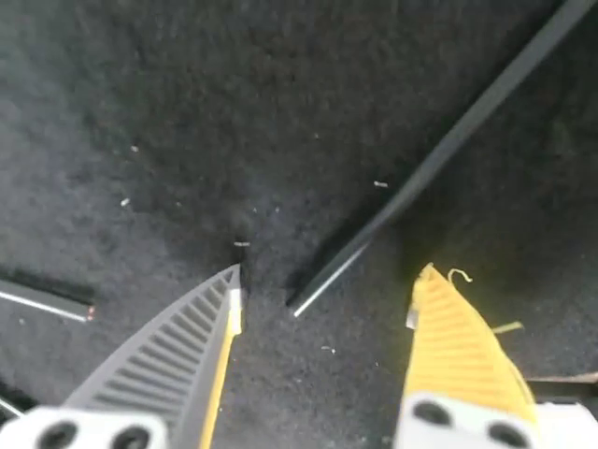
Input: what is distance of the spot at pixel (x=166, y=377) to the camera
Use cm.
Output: 8.6
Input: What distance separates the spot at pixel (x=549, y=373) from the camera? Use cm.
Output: 15.1
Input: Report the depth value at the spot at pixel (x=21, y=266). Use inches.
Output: 4.9
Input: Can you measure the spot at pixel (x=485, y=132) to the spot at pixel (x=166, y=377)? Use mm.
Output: 96
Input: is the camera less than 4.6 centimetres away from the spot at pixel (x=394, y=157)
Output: Nope.
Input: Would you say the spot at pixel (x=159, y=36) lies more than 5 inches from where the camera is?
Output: Nope.
